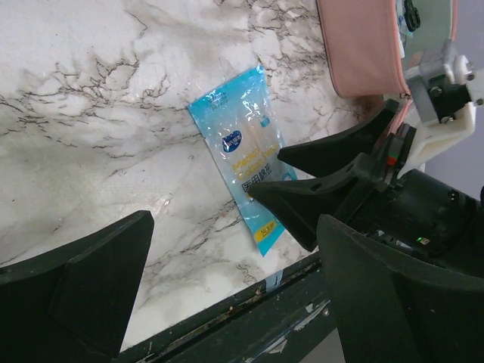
1. Tell me how far into the scene the packet at 234,119 sits, measured from the camera. [cm] A rough figure will do.
28
